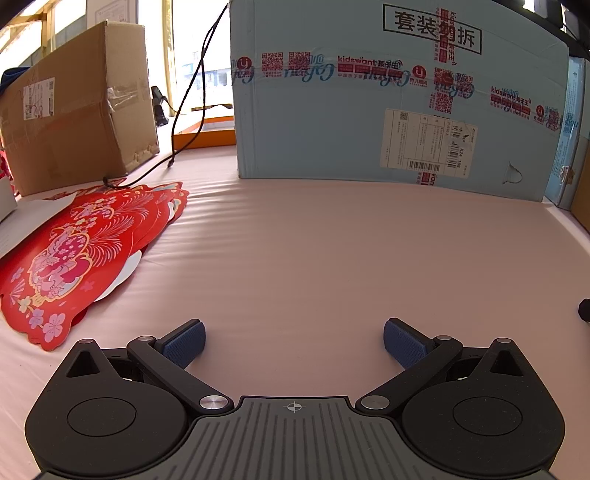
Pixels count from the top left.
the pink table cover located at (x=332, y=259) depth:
8 in
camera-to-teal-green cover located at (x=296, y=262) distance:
not in view
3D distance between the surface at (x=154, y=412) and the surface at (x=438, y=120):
14 in
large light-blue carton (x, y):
(x=387, y=96)
